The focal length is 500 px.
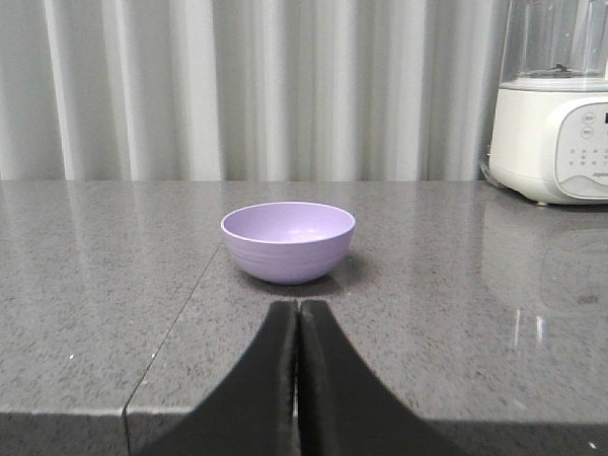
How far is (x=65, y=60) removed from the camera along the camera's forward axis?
34.33 inches

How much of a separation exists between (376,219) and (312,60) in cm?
35.4

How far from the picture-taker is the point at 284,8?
0.838 metres

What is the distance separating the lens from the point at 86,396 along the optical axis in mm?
331

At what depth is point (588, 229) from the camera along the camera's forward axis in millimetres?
634

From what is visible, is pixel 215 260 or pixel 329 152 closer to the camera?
pixel 215 260

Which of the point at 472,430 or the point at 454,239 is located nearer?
the point at 472,430

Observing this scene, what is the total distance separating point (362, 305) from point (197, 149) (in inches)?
22.76

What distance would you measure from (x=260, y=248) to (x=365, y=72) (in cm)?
54.4

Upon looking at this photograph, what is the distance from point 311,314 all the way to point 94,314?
1.235 ft

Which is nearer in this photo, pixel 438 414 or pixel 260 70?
pixel 438 414

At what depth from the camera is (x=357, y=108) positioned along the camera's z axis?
88.3cm

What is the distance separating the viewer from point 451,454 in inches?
2.49

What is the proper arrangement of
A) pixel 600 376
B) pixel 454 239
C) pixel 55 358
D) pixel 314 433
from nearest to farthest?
pixel 314 433 < pixel 600 376 < pixel 55 358 < pixel 454 239

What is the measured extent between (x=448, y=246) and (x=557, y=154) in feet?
0.752

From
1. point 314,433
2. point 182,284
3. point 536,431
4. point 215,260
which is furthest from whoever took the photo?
point 215,260

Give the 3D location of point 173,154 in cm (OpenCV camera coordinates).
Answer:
(-24.6, -13.9, 94.9)

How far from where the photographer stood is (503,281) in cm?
49.1

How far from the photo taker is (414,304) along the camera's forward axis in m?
0.447

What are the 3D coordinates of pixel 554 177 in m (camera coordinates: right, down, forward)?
(0.339, -0.068, 0.688)

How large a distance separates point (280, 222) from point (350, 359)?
461 mm

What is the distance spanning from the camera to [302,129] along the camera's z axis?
35.90 inches

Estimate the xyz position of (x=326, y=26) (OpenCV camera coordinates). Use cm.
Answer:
(3.9, -34.2, 84.9)
